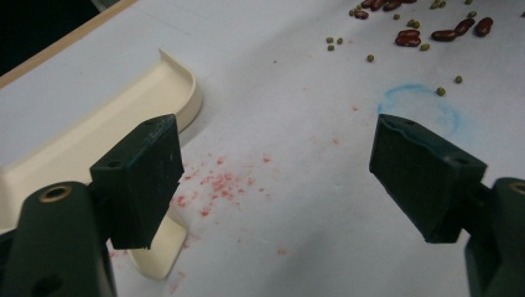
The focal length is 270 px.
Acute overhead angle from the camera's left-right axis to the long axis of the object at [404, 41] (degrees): 17 deg
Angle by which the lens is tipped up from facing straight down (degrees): 36 deg
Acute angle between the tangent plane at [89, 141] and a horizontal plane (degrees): 1 deg
